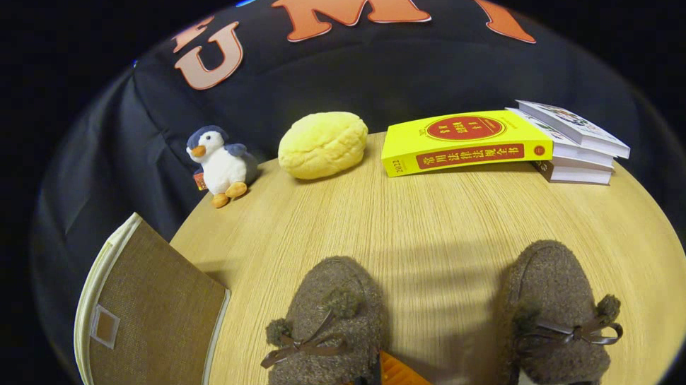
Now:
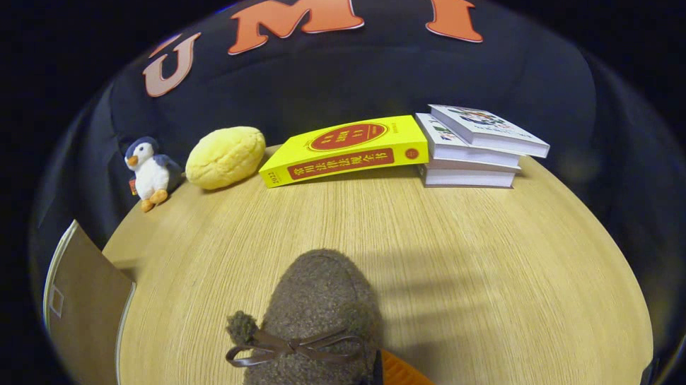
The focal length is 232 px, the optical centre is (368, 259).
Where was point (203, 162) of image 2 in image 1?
[305, 147]
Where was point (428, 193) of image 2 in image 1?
[555, 188]
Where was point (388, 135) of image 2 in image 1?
[511, 131]
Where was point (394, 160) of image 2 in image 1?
[524, 155]
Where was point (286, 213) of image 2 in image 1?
[431, 204]
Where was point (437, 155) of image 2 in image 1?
[555, 152]
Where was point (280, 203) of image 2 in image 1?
[415, 193]
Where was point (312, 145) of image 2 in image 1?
[431, 134]
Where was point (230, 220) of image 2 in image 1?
[357, 211]
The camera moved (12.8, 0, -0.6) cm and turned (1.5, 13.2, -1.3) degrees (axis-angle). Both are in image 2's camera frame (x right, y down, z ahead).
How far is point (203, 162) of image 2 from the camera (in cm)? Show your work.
Same point in image 1: (305, 147)
Lens distortion: too large to triangulate
Depth by eye ≈ 30.6 cm
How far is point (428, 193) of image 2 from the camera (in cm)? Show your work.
Same point in image 1: (555, 188)
Lens distortion: too large to triangulate
Depth by eye ≈ 30.6 cm
